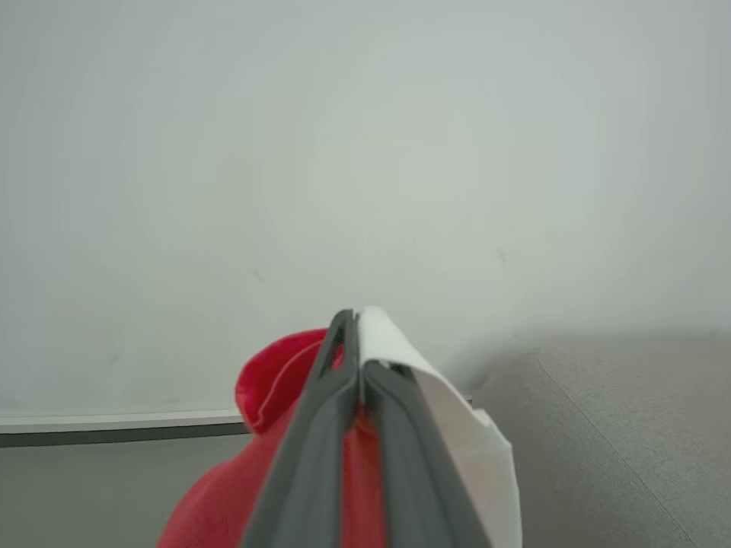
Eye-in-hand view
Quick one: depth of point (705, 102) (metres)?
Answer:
About 0.638 metres
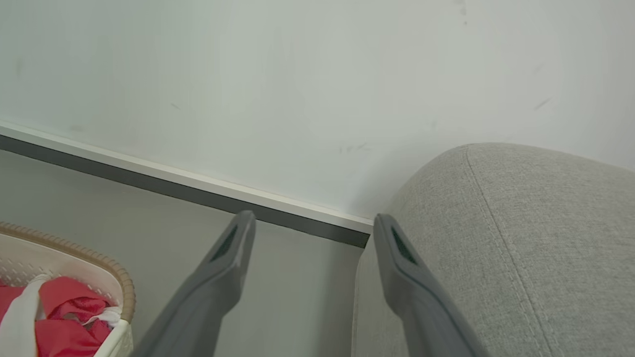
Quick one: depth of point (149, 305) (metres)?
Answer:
About 0.420 metres
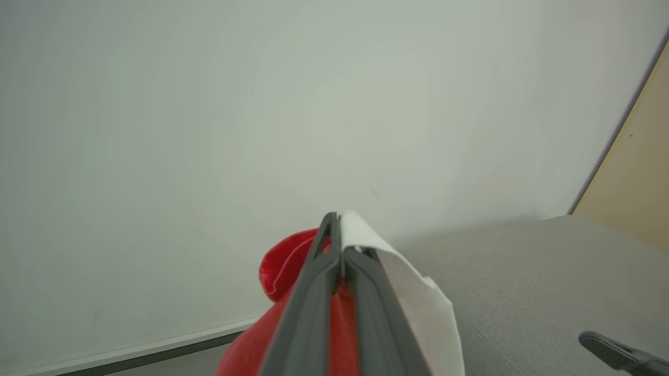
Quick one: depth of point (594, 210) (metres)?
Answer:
About 1.125 metres
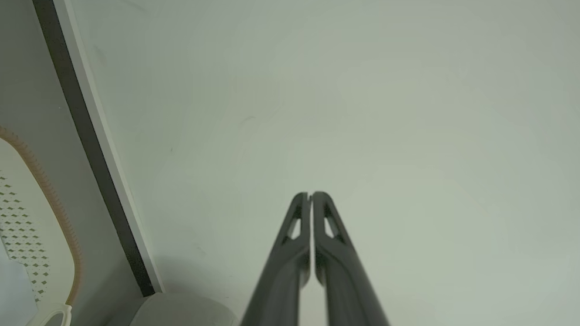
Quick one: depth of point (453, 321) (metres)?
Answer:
About 0.852 metres
